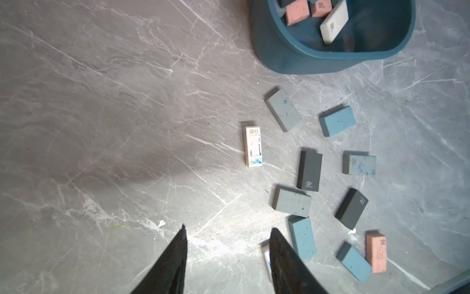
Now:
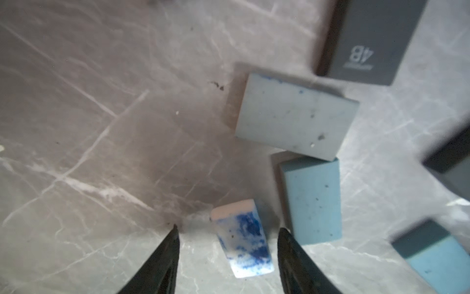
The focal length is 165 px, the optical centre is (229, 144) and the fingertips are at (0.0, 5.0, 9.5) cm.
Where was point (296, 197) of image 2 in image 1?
[298, 234]
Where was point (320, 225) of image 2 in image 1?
[308, 247]
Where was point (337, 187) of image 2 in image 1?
[311, 228]
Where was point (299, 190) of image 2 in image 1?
[298, 231]
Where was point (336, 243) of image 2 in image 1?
[315, 259]
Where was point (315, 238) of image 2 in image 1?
[307, 254]
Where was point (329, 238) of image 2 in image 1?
[312, 254]
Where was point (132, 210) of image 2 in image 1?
[222, 254]
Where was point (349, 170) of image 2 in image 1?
[313, 221]
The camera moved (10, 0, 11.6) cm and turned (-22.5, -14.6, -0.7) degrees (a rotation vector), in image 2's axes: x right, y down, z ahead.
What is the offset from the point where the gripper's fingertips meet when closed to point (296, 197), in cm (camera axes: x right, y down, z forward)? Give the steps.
In image 1: (298, 234)
Lens distortion: small, but non-square pixels can throw off triangulation
Depth by eye ≈ 7.9 cm
Right of the camera ≈ 3.2 cm
Down from the camera ≈ 2.4 cm
From the fingertips = (right, down, depth) − fingertips = (3.2, 2.4, 7.9) − (0.0, 5.0, 9.5) = (3.2, -2.6, -1.6) cm
Would closing now pinch that exact spot? no
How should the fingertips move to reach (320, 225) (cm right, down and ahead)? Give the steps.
In image 1: (308, 247)
Lens distortion: small, but non-square pixels can throw off triangulation
Depth by eye ≈ 8.4 cm
Right of the camera ≈ 4.6 cm
Down from the camera ≈ 3.9 cm
From the fingertips = (right, down, depth) − fingertips = (4.6, 3.9, 8.4) − (0.0, 5.0, 9.5) = (4.6, -1.1, -1.1) cm
Would closing now pinch that exact spot? maybe
